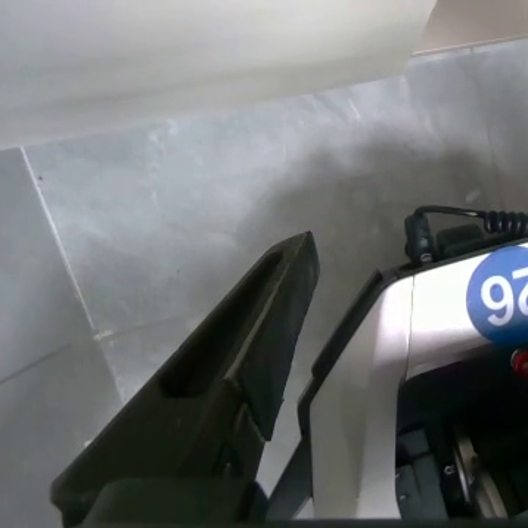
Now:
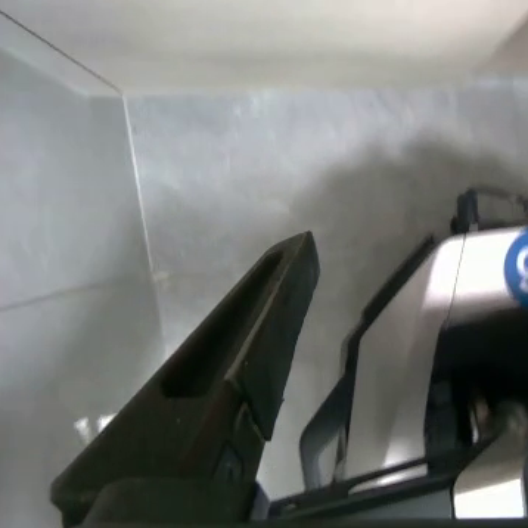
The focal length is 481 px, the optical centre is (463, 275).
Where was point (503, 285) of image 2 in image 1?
[468, 322]
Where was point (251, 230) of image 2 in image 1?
[195, 269]
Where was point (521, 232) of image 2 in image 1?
[482, 259]
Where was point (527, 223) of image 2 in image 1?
[489, 247]
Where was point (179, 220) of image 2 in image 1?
[112, 269]
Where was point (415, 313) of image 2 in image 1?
[368, 367]
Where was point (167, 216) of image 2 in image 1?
[98, 267]
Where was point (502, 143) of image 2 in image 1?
[469, 128]
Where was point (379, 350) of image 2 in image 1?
[334, 412]
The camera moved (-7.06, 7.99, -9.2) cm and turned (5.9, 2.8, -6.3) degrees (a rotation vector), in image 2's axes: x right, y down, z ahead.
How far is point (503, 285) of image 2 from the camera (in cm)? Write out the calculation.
In image 1: (468, 322)
Lens distortion: small
Corrected for the turn = (468, 322) rotated by (-5.9, -2.8, 6.3) degrees = (436, 372)
Shift in y = 372 - 285 = 87 px
Pixels from centre = 372 - 275 = 97 px
Depth = (focal length * move down - pixels from centre * move ahead) / shift = (481 * 7.99 - 97 * (-9.2)) / 87 = (3843.19 - (-892.4)) / 87 = 4735.59 / 87 = 54.4 cm
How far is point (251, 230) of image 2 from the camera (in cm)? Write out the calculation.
In image 1: (195, 269)
Lens distortion: small
Corrected for the turn = (195, 269) rotated by (-5.9, -2.8, 6.3) degrees = (163, 287)
Shift in x = 163 - 251 = -88 px
Pixels from centre = 163 - 463 = -300 px
Depth = (focal length * move right - pixels from centre * move ahead) / shift = (481 * (-7.06) - (-300) * (-9.2)) / (-88) = (-3395.86 - 2760) / (-88) = -6155.86 / (-88) = 70.0 cm
